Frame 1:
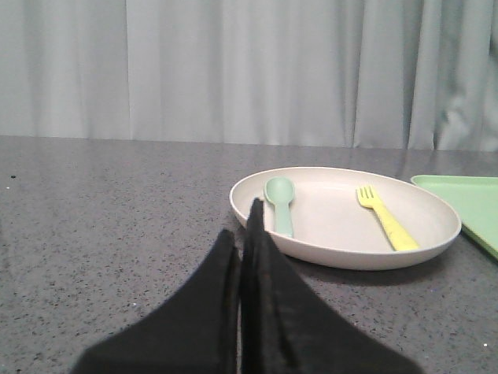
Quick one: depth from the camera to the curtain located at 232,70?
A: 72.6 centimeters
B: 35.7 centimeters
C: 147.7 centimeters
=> A
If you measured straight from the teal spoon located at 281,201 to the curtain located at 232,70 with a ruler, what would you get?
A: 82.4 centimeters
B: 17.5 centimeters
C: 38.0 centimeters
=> C
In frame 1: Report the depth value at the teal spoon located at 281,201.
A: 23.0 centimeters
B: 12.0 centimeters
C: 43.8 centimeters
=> C
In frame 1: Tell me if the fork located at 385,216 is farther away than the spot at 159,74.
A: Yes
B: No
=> B
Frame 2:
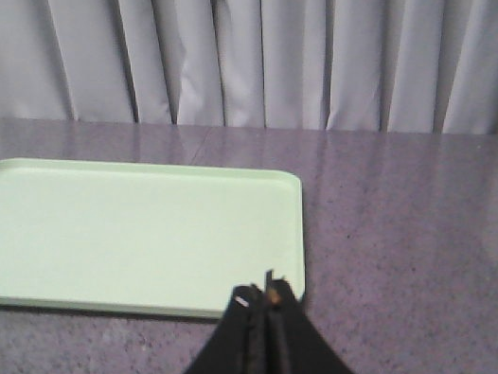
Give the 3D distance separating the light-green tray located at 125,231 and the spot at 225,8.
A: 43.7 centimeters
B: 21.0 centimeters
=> A
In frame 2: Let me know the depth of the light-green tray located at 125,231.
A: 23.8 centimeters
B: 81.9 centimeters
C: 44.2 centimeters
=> C
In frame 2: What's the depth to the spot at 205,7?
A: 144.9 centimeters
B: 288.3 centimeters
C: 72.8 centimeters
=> C
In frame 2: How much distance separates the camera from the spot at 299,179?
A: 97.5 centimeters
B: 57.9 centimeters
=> B
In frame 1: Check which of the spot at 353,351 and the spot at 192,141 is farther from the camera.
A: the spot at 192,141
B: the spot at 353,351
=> A
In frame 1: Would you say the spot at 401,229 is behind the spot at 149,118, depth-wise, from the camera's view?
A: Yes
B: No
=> B
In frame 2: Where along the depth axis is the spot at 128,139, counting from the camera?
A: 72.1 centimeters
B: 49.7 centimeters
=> A
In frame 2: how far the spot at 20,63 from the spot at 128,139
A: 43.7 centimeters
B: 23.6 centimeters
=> B
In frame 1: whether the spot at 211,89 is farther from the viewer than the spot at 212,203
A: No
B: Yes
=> B
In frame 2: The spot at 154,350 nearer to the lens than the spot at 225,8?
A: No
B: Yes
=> B
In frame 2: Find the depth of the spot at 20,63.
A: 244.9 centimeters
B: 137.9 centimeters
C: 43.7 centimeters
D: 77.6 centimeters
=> D
